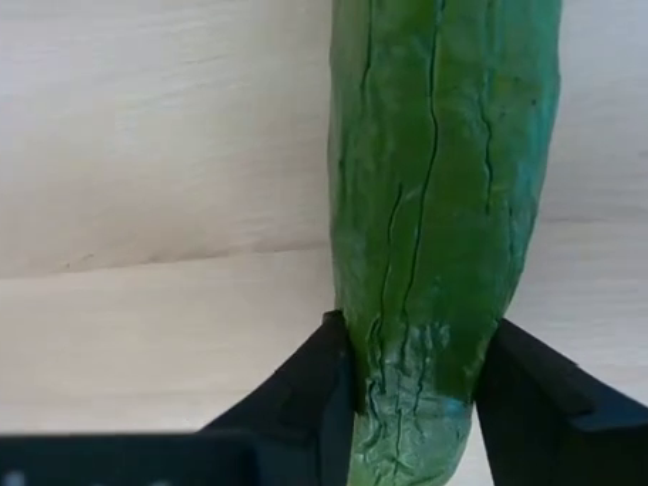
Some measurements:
Query: How much up-down offset separates the green ridged toy cucumber located at (445, 63) from the TCP's approach line in the tool frame in inches?
Result: up by 2.3 inches
